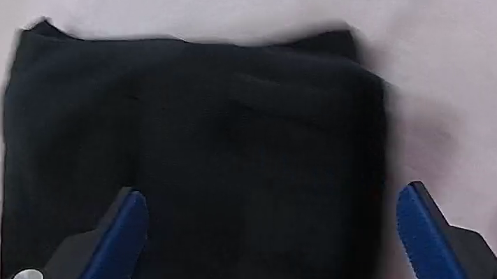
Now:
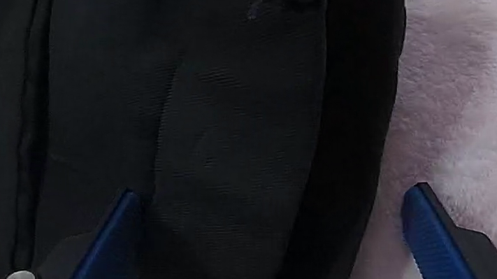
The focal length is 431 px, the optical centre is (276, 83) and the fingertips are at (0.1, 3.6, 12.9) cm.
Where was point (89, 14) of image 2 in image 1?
[168, 138]
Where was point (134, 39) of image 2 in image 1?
[207, 159]
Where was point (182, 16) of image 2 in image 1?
[244, 139]
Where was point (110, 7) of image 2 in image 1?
[186, 134]
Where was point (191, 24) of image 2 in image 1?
[252, 144]
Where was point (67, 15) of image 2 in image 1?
[148, 138]
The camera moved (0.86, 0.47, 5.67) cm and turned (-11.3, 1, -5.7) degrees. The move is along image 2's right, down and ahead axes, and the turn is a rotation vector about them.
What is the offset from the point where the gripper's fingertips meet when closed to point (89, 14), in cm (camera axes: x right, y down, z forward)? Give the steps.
Match in image 1: (168, 138)
Lens distortion: too large to triangulate
Depth by eye ≈ 13.3 cm
Right of the camera ≈ -6.2 cm
Down from the camera ≈ -2.3 cm
Offset = (right, down, depth) - fingertips = (-6.2, -2.3, 13.3) - (0.1, 3.6, 12.9) = (-6.3, -5.9, 0.4) cm
Would closing now pinch that exact spot? no
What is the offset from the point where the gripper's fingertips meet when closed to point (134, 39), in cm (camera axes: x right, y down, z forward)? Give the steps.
Match in image 1: (207, 159)
Lens distortion: small
With the camera's turn undone = (207, 159) rotated by (11.3, -1, 5.7) degrees = (197, 66)
Disparity in x = 197 - 134 = 63 px
Pixels from centre = 197 - 276 = -79 px
Depth = (focal length · move right - pixels from centre · move ahead) / disparity = (431 · 0.86 - (-79) · 5.67) / 63 = (370.66 - (-447.93)) / 63 = 818.59 / 63 = 13.0 cm
Right of the camera = (x - centre x) · depth / focal length = (134 - 276) · 13.0 / 431 = -4.3 cm
Down from the camera = (y - centre y) · depth / focal length = (39 - 83) · 13.0 / 431 = -1.3 cm
Offset = (right, down, depth) - fingertips = (-4.3, -1.3, 13.0) - (0.1, 3.6, 12.9) = (-4.4, -4.9, 0.1) cm
Would closing now pinch that exact spot? no
